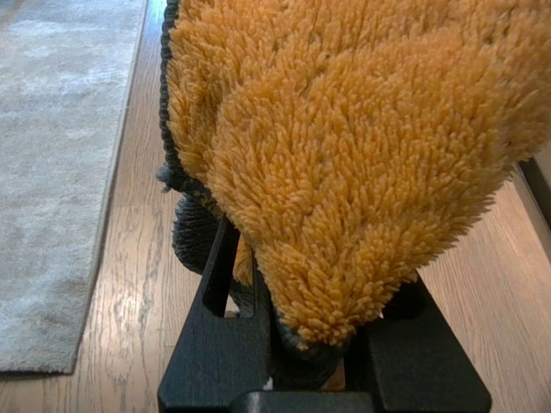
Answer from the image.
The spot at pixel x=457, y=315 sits 76.1 cm from the camera.
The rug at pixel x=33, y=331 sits 72.9 cm from the camera.
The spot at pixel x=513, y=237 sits 85.6 cm from the camera.
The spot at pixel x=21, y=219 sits 86.0 cm from the camera.
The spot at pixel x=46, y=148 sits 96.4 cm from the camera.
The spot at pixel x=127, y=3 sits 129.1 cm from the camera.
